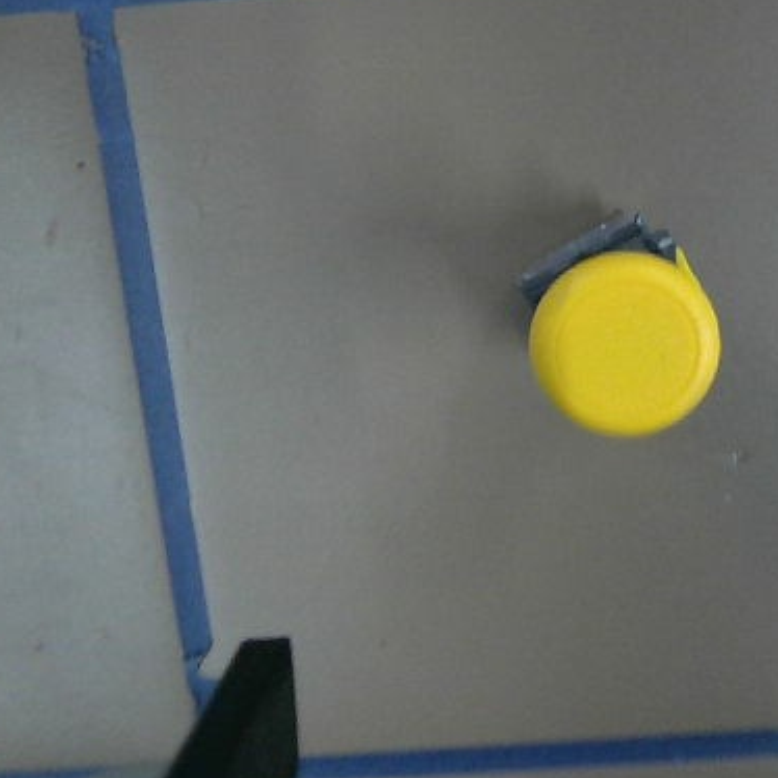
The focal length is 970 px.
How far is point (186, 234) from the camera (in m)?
0.269
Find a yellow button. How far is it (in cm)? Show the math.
Position in the image: (623, 335)
Endpoints: (531, 344), (718, 344)
Apparent size = 718 - 531 = 187 px
Real size ≈ 3.9 cm
Depth = focal length · real size / apparent size = 970 · 3.9 / 187 = 20.2 cm
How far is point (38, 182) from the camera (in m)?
0.266
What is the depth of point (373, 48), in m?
0.256
